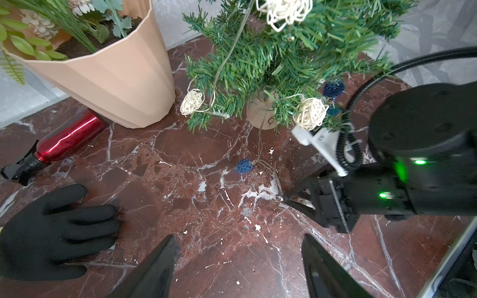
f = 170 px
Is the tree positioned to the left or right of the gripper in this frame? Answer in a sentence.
It's right for the tree.
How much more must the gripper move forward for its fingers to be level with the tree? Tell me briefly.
Approx. 13.7 centimetres.
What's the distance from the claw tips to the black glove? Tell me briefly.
My estimate: 34.5 centimetres.
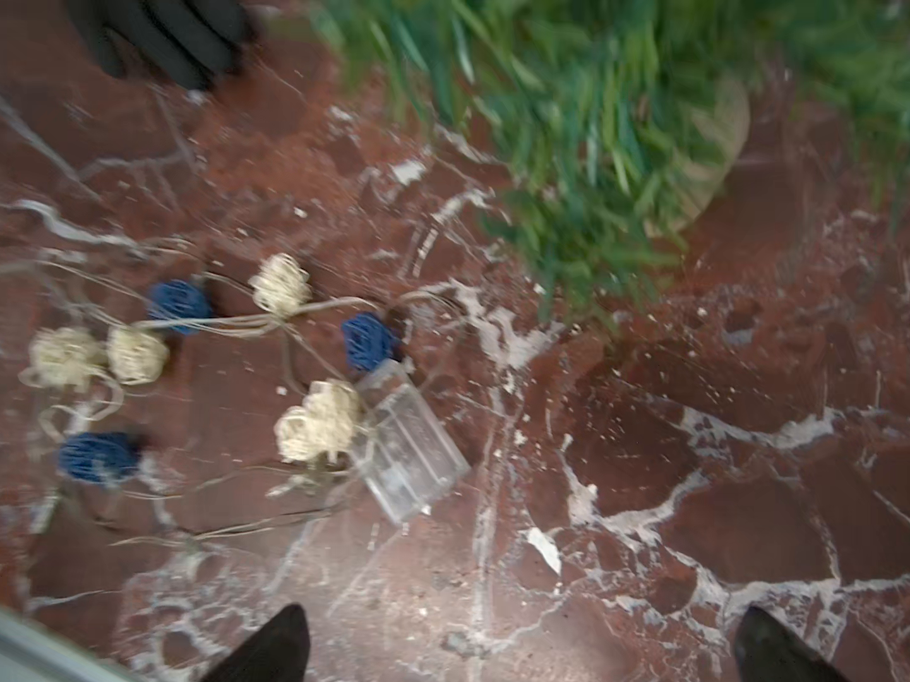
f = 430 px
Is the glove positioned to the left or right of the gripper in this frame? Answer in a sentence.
It's left for the glove.
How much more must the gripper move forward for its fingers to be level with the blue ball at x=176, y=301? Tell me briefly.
Approx. 20.7 centimetres.
